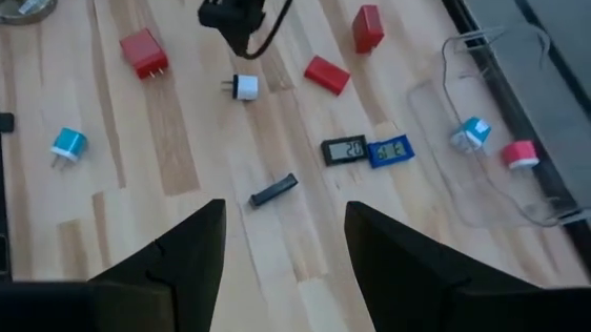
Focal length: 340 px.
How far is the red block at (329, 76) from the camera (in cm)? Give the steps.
True span ~ 6.1 cm
Edge pixels: (309, 64), (344, 85)
Span in pixels = sqrt((344 - 309)**2 + (85 - 64)**2) = 41 px
Depth = focal length * true span / span in pixels = 340 * 6.1 / 41 = 50.6 cm
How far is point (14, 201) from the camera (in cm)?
41.7
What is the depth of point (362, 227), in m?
0.092
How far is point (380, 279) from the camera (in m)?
0.082
